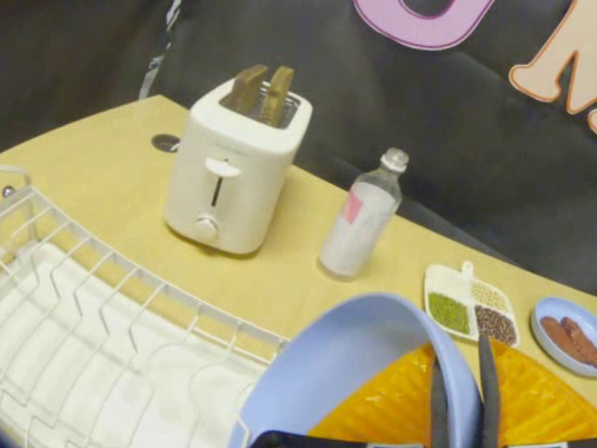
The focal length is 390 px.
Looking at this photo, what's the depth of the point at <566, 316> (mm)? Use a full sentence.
The point at <566, 316> lies at roughly 528 mm from the camera.
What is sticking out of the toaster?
Two brown slices, like toast
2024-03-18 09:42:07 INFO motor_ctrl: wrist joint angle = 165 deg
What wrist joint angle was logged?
165 deg
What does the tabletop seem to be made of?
Light-coloured wood
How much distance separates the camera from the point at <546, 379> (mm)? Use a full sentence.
The point at <546, 379> lies at roughly 92 mm from the camera.
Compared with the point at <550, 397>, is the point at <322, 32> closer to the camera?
No
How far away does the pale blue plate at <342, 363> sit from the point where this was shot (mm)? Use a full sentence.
From the viewpoint of this photo, the pale blue plate at <342, 363> is 225 mm away.
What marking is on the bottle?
The bottle has a pink patch on its side.
